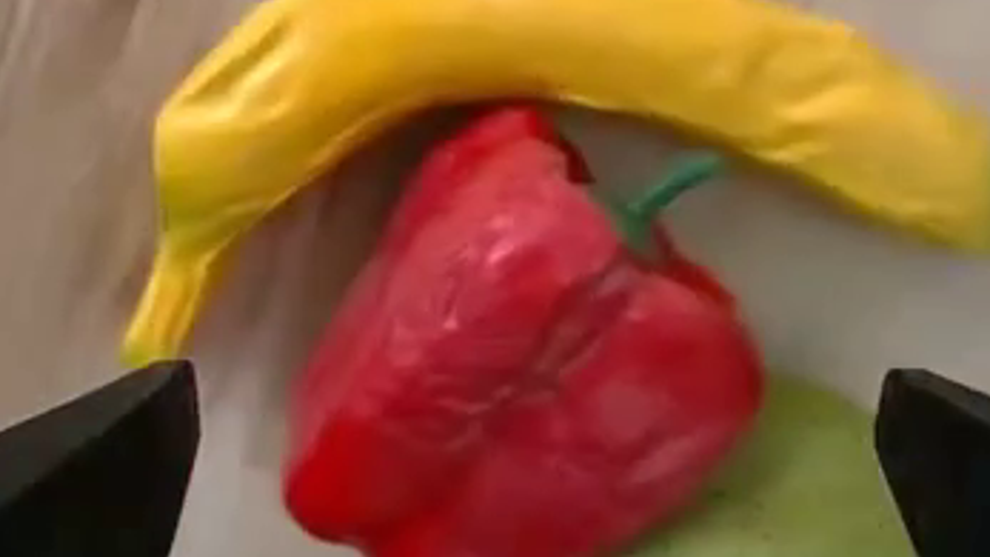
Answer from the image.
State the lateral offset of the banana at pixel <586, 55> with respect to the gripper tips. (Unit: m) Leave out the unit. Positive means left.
-0.010
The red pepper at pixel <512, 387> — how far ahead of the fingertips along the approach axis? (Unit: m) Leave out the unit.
0.037
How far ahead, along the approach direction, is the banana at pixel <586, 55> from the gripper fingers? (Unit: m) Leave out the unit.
0.069
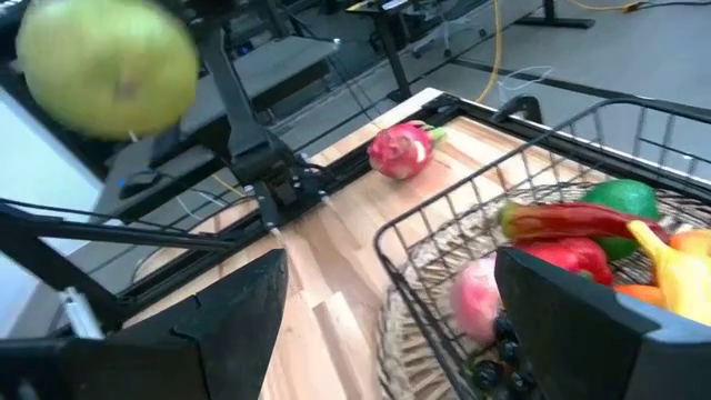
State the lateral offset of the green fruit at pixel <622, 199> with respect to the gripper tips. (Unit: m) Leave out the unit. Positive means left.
-0.230
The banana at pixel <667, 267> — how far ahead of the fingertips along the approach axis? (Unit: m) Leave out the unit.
0.114
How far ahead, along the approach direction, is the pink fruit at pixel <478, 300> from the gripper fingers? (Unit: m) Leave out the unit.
0.167
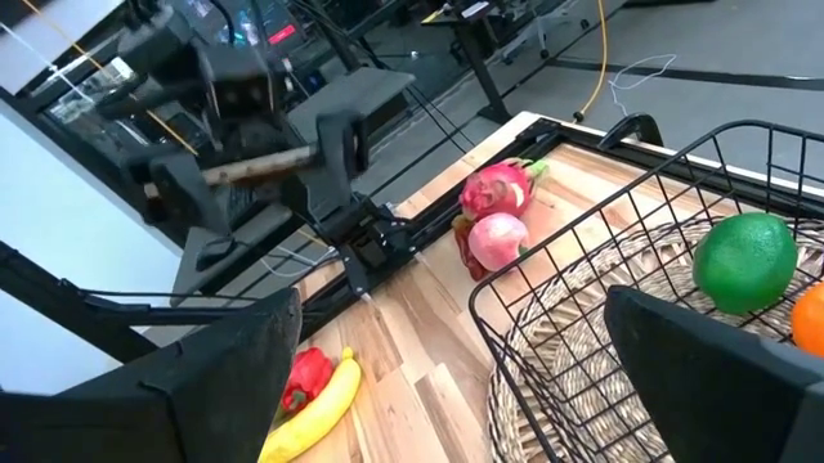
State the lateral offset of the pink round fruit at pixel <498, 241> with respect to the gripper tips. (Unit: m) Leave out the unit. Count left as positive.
-0.086
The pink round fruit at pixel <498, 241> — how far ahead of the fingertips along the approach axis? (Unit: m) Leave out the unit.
0.384
